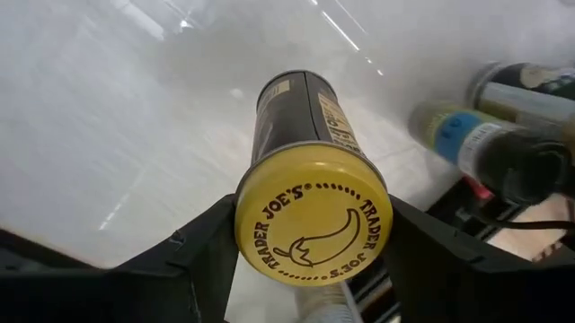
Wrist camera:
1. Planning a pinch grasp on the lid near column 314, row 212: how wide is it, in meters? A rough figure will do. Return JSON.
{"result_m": 0.05}
